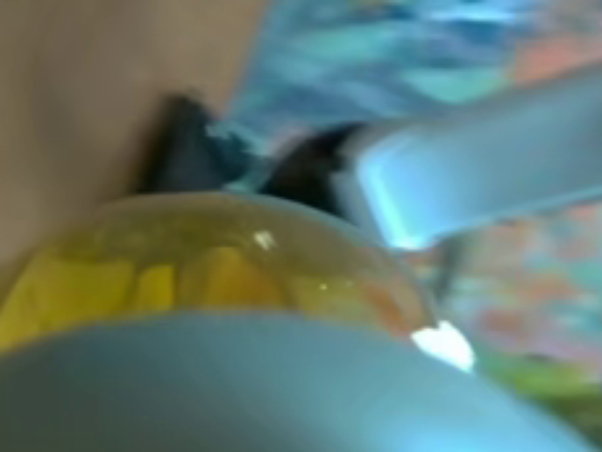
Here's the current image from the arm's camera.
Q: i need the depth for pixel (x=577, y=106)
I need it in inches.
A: 15.6 inches from the camera.
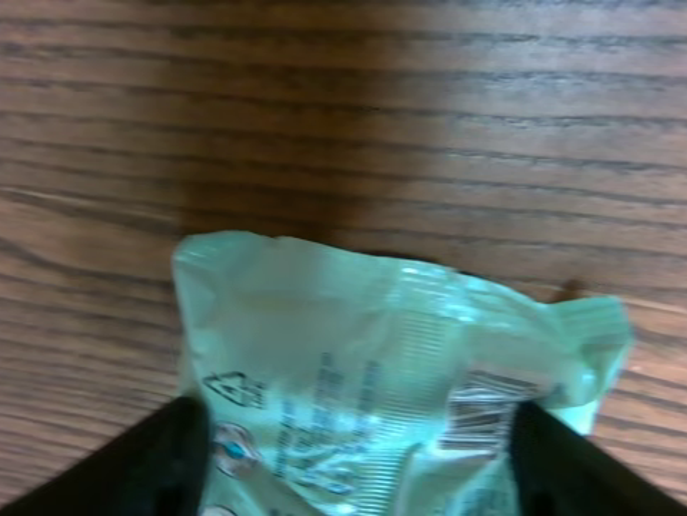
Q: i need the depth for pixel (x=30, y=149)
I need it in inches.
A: 3.4 inches from the camera.
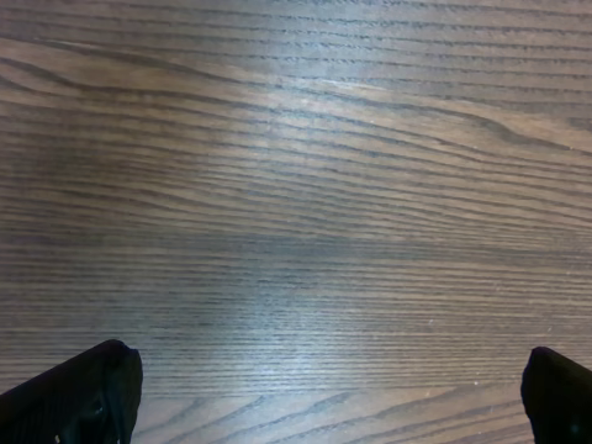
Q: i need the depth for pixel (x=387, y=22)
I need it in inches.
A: 6.7 inches from the camera.
